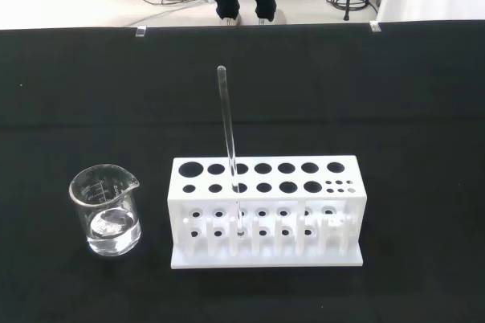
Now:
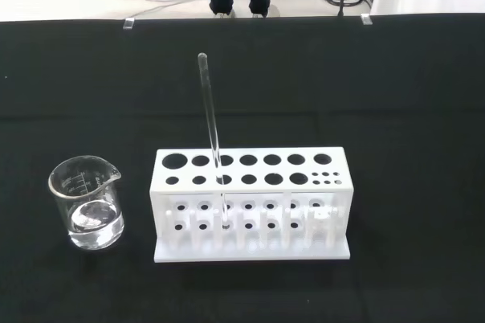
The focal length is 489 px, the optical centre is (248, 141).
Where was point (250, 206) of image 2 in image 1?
[264, 213]
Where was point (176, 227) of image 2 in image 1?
[192, 234]
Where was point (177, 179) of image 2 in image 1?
[193, 187]
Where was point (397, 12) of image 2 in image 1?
[405, 19]
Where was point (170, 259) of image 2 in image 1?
[187, 266]
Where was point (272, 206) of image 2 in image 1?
[285, 213]
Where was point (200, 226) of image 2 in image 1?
[215, 233]
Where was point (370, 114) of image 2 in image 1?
[380, 121]
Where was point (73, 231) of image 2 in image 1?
[92, 238]
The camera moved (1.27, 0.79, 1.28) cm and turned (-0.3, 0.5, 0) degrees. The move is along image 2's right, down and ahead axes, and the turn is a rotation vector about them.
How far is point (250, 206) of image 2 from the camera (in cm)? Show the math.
Match in image 1: (264, 213)
Lens distortion: small
Without the rotation = (264, 213) rotated by (0.3, -0.5, 0) degrees = (260, 210)
Parallax in x = 260 − 250 = 10 px
Pixels from centre = 260 − 248 = 12 px
Depth = (focal length × move right − pixels from centre × move ahead) ÷ parallax = (489 × 1.27 − 12 × 1.28) ÷ 10 = (621.03 − 15.36) ÷ 10 = 605.67 ÷ 10 = 60.6 cm
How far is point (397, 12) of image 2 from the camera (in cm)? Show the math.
Match in image 1: (405, 19)
Lens distortion: small
Without the rotation = (405, 19) rotated by (0.3, -0.5, 0) degrees = (401, 17)
Parallax in y = 17 − 12 = 5 px, too small to triangulate
Depth ≈ 186.7 cm
